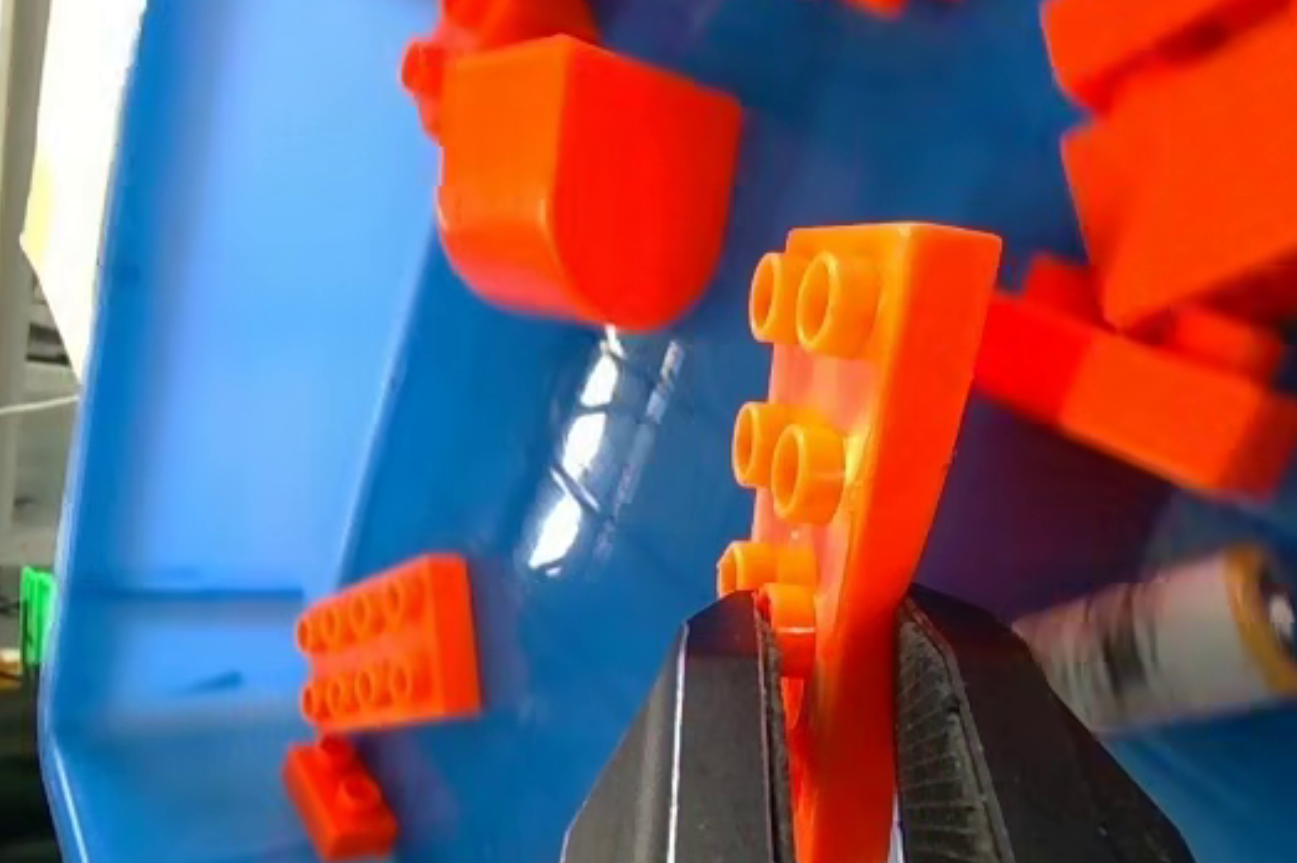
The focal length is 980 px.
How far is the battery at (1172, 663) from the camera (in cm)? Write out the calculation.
Real span ≈ 1.4 cm
Edges: (1145, 579), (1192, 721)
Span in the image = sqrt((1192 - 1145)^2 + (721 - 579)^2) = 150 px
Depth = focal length * real span / span in the image = 980 * 1.4 / 150 = 9.1 cm
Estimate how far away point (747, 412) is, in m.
0.108
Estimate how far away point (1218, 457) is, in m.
0.084
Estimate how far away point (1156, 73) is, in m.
0.088
